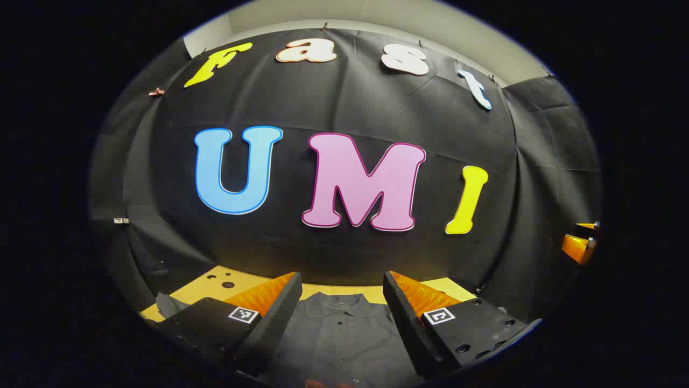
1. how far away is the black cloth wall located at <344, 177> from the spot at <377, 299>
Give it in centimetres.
51.8 cm
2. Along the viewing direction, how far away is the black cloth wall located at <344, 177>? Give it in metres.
0.487 m
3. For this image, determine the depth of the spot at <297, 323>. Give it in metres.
0.374 m
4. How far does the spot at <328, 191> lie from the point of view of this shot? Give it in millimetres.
494 mm
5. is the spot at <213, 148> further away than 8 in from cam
yep
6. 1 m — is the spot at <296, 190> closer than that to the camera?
yep
